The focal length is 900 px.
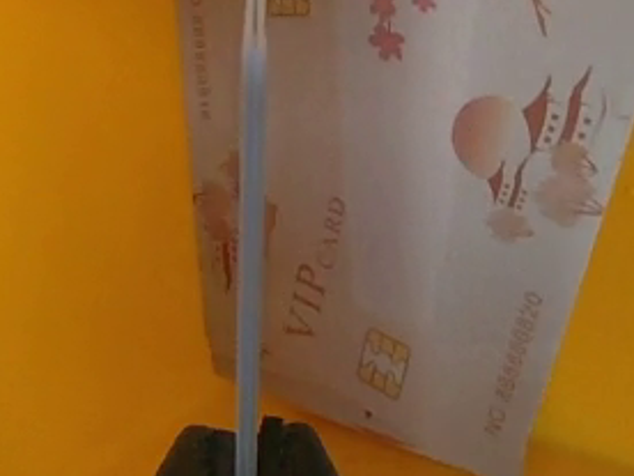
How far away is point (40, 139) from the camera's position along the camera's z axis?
144mm

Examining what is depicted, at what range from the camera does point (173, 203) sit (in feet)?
0.562

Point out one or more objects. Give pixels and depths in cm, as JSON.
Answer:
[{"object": "yellow bin", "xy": [42, 300], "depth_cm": 15.0}]

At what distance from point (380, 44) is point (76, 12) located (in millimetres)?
50

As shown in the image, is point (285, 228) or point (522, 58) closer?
point (522, 58)

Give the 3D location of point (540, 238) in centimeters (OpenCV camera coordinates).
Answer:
(3.4, 0.0, 14.0)

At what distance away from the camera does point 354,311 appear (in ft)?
0.533

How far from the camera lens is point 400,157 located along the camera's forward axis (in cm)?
14.9

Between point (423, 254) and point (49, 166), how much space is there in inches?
2.51

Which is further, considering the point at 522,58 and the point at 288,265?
the point at 288,265

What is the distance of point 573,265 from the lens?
0.455ft

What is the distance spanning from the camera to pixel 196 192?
17.5cm

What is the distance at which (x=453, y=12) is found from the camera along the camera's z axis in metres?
0.135

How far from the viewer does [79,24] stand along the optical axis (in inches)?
5.70

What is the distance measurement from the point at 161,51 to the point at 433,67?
5.2 cm

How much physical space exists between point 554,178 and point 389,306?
38mm

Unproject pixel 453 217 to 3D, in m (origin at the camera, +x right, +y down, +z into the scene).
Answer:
(0.022, -0.004, 0.147)
